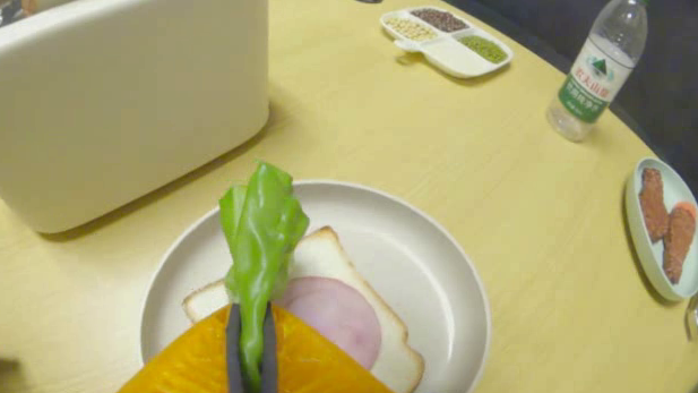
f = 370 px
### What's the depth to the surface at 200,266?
Close to 208 millimeters.

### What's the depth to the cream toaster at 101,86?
Close to 146 millimeters.

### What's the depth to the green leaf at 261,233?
Close to 142 millimeters.

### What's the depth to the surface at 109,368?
Close to 171 millimeters.

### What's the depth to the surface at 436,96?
Close to 380 millimeters.

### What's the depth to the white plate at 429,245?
Close to 242 millimeters.

